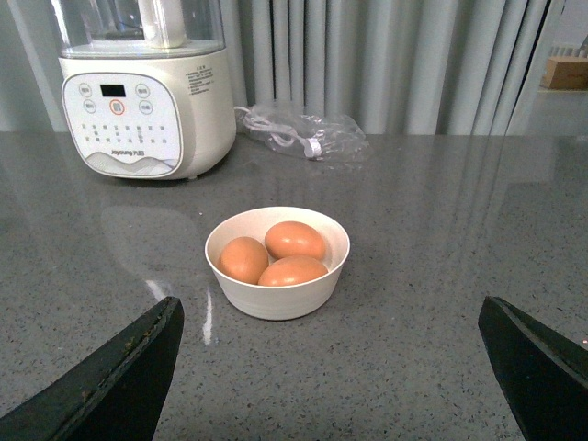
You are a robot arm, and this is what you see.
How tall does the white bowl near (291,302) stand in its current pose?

1.8 inches

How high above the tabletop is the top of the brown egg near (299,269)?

1.7 inches

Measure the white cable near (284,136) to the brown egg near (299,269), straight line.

16.3 inches

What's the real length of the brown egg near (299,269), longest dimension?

1.9 inches

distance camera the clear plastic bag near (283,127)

25.4 inches

